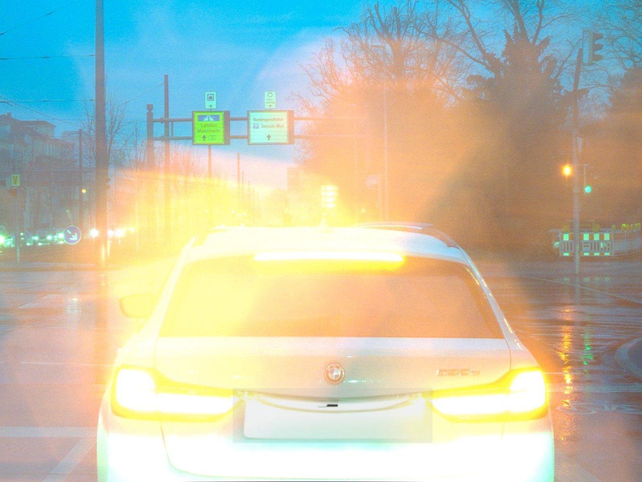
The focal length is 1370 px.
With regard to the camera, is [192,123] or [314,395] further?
[192,123]

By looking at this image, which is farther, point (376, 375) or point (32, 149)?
point (32, 149)

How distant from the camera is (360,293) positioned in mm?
4907

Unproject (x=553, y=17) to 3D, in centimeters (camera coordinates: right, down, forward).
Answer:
(283, -269, 1676)

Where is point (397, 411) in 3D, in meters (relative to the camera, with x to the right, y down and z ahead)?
(0.27, 0.60, 4.92)

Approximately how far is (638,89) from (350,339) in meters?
12.5

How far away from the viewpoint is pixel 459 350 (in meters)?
4.89

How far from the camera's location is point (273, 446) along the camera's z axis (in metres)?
4.85

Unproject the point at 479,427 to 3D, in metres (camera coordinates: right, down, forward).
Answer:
(0.56, 0.66, 4.89)

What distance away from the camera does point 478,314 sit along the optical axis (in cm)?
489

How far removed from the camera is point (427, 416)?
193 inches

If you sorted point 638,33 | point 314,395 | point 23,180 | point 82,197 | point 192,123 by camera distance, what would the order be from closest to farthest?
point 314,395 → point 638,33 → point 82,197 → point 23,180 → point 192,123

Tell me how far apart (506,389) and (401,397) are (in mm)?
383

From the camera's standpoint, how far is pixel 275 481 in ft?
15.9

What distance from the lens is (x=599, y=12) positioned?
16584 millimetres

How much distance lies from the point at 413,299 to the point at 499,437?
569mm

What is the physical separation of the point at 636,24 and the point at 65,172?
34.7 metres

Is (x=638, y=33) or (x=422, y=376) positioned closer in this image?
(x=422, y=376)

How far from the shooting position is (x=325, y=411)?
4908mm

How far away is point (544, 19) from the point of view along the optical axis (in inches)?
656

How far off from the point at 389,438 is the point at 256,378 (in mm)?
514

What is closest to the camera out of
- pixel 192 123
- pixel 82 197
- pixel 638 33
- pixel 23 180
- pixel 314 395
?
pixel 314 395

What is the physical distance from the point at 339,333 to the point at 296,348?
16 centimetres
